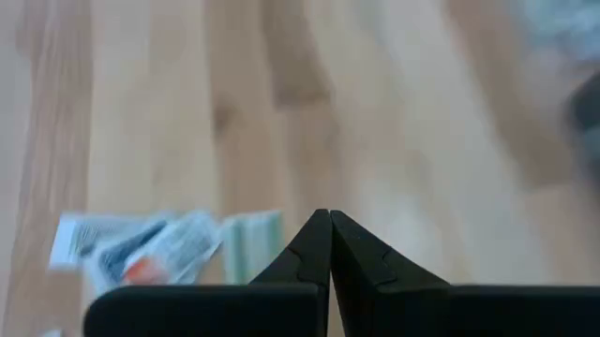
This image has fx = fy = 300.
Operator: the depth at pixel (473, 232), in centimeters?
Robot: 17.1 cm
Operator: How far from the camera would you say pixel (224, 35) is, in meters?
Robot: 0.228 m
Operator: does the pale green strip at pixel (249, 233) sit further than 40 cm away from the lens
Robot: no
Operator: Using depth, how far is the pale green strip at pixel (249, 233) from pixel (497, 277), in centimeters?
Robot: 13.9 cm
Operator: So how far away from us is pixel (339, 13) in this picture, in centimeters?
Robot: 22.5 cm
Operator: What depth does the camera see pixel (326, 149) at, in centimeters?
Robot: 19.4 cm
